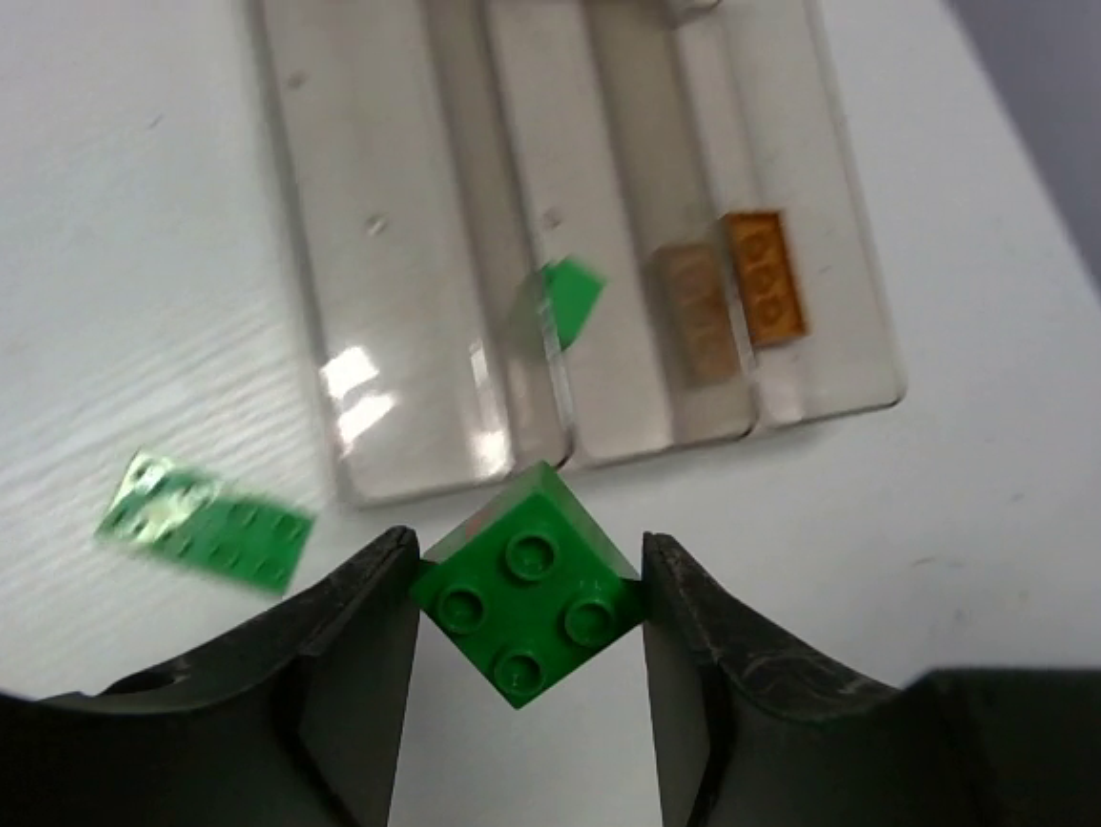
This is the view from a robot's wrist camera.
To centre the flat green lego at <208, 522> in the frame, would a right or left pan of the camera help?
=> left
Which direction, left or right, in the image should the dark green square lego at <529, 608> be carried to place it onto the flat green lego at <208, 522>?
=> left
